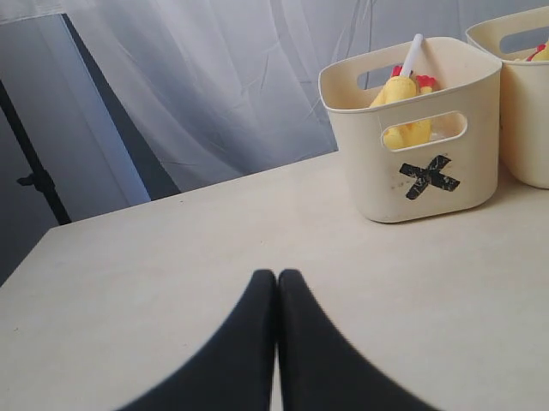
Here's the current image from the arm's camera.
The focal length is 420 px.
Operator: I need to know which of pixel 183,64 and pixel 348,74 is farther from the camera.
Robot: Pixel 183,64.
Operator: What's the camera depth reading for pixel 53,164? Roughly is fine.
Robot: 1032 mm.
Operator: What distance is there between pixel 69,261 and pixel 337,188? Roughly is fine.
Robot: 395 mm.
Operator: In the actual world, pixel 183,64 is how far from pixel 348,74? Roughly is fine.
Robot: 353 mm.
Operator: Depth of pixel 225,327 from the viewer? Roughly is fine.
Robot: 85 mm.
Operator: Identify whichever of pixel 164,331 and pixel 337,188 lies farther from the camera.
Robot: Pixel 337,188.
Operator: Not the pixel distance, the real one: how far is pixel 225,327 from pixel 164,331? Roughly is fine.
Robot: 371 mm.
